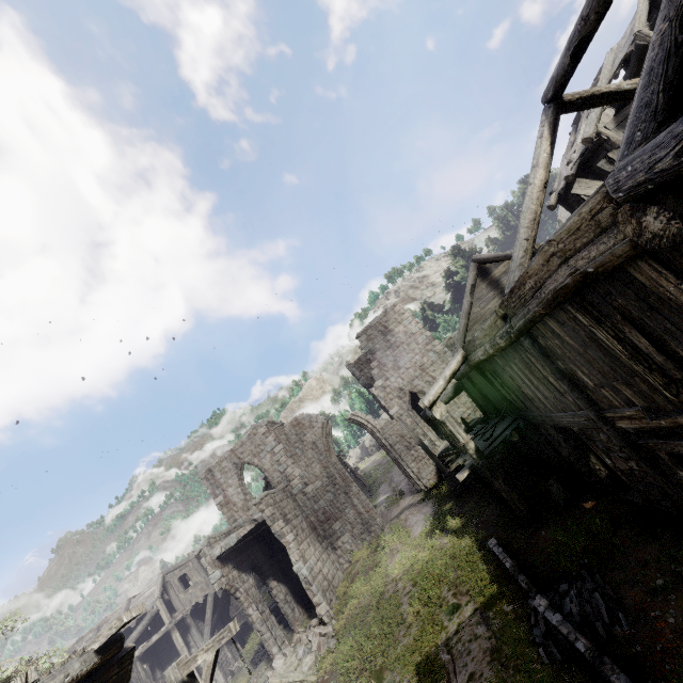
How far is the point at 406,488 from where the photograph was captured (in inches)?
1001

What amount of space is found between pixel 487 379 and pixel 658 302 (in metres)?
8.16

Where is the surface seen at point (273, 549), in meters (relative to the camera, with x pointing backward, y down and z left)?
(-22.00, 13.37, 4.37)

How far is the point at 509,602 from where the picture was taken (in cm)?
884

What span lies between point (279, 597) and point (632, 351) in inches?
860

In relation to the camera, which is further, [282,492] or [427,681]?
[282,492]

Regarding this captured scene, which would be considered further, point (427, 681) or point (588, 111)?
point (588, 111)

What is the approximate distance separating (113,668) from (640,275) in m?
8.82

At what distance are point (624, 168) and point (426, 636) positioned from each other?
1210 cm

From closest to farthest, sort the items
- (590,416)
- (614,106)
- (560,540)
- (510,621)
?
(590,416) < (510,621) < (560,540) < (614,106)

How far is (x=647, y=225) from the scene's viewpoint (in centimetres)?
335

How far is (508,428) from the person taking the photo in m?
12.0

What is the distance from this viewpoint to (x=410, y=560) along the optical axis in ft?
48.1

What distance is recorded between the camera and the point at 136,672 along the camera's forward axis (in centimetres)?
2031

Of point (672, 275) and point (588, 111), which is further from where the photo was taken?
point (588, 111)

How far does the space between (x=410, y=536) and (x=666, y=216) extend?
17774 millimetres

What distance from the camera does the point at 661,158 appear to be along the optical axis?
2.89m

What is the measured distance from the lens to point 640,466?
23.1ft

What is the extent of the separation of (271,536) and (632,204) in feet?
80.9

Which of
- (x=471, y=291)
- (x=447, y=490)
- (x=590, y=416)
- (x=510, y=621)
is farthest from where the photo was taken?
(x=447, y=490)

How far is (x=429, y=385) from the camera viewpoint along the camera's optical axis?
2369cm

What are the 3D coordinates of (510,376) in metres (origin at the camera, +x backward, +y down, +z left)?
(-10.12, 1.03, -5.02)

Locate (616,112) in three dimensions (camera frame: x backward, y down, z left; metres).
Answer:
(-18.09, -12.13, -14.56)
